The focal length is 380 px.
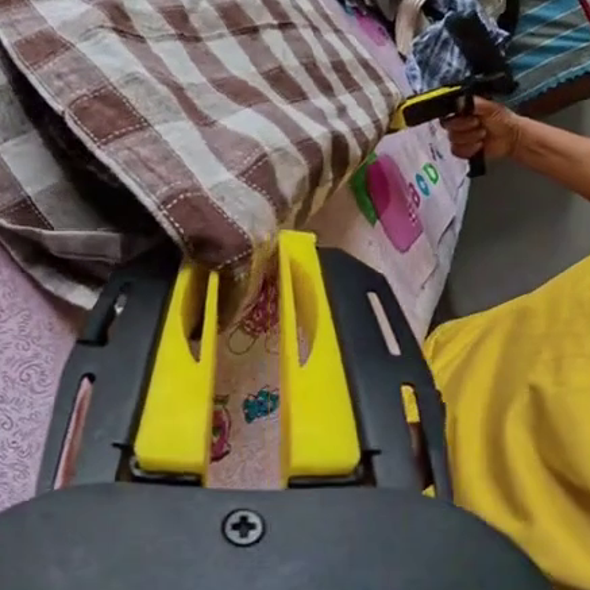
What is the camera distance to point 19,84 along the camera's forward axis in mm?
163

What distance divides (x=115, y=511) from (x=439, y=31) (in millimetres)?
1233

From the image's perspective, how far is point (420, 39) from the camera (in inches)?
35.55

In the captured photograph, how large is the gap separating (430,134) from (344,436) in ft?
3.03

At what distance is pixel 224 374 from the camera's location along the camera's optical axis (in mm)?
271

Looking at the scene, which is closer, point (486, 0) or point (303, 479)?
point (303, 479)

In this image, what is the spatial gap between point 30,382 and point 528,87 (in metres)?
2.05

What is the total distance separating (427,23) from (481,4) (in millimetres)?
363

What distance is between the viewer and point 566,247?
223.6 centimetres

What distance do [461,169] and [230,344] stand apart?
0.96 m

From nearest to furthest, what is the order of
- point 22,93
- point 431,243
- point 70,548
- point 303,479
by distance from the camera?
point 70,548 < point 303,479 < point 22,93 < point 431,243

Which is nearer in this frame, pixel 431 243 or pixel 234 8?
pixel 234 8

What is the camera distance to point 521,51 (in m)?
1.37

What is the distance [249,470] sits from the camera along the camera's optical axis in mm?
268

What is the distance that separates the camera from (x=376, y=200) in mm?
501

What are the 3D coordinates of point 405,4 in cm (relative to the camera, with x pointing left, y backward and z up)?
(-34.2, -84.0, 77.5)

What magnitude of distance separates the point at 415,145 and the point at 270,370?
23.75 inches

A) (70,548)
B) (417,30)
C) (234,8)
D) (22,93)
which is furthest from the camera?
(417,30)

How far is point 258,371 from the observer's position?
0.30 metres

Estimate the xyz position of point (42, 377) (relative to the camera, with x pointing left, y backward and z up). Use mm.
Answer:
(135, -176, -49)

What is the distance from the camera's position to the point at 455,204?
32.68 inches

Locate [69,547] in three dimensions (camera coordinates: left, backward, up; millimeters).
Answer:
(31, -43, -39)

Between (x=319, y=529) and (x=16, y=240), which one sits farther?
(x=16, y=240)
